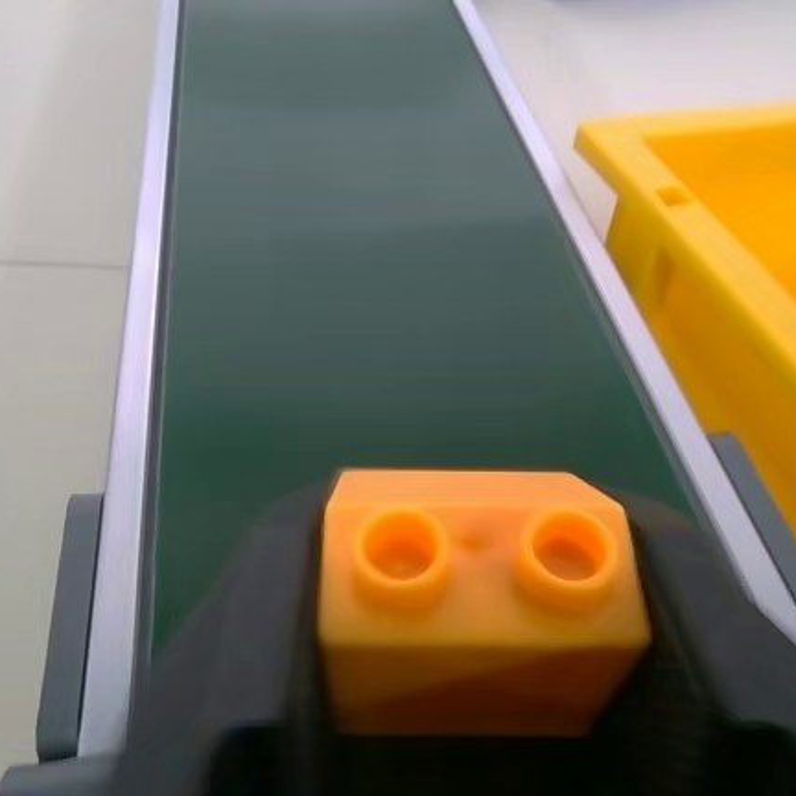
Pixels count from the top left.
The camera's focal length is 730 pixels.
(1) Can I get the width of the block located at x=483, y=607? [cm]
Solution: 3.0 centimetres
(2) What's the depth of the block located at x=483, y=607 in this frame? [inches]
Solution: 2.6 inches
